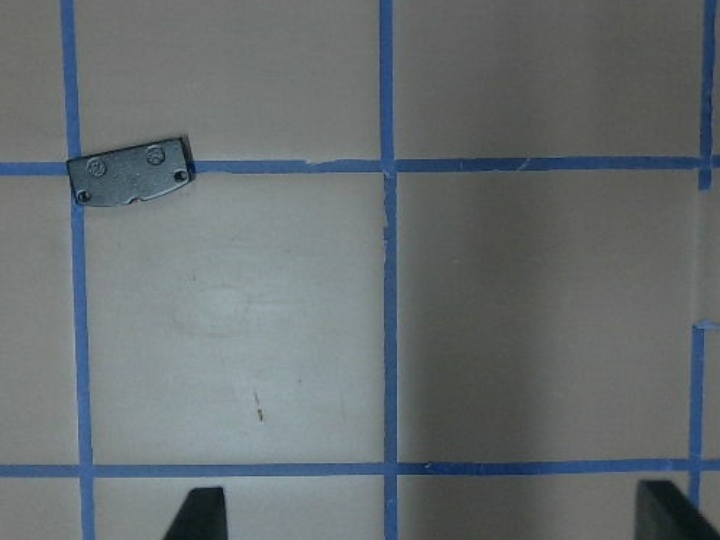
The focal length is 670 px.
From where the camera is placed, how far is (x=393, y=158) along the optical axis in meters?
0.51

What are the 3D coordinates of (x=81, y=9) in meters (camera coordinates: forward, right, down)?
(0.505, -0.209, -0.196)

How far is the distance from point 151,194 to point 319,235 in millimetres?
130

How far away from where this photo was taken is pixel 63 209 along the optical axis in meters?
0.52

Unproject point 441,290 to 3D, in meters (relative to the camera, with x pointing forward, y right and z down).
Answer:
(0.521, 0.063, 0.016)

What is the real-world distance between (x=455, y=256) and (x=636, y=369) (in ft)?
0.55

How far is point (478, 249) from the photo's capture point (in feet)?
1.70

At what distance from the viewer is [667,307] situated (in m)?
0.52

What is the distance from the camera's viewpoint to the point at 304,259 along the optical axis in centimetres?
52.1

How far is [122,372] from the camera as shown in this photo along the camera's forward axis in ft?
1.75

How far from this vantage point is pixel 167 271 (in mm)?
524

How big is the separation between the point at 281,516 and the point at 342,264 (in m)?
0.21

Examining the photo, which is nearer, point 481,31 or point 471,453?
point 481,31

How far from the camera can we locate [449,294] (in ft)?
1.71

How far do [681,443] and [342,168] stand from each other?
0.34 m

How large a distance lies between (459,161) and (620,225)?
0.438 ft

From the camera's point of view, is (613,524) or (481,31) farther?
(613,524)

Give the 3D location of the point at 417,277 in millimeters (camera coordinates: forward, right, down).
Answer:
(520, 45, 6)

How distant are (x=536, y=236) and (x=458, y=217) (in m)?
0.06

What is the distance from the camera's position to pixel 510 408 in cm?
52.9
